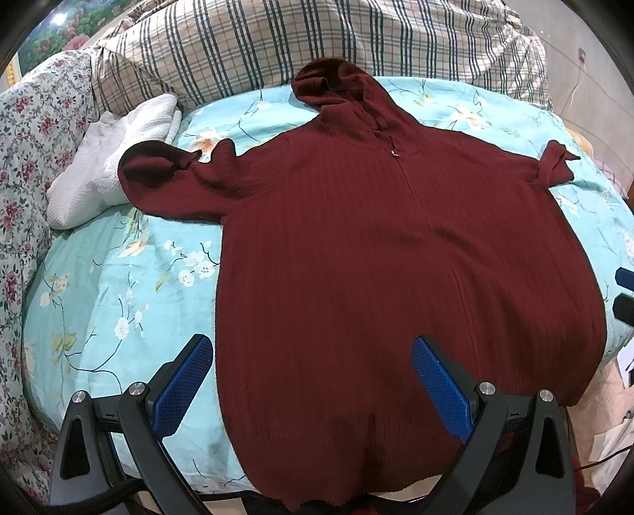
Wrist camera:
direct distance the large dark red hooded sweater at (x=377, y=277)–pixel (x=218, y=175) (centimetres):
26
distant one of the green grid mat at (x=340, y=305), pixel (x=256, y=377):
not in this picture
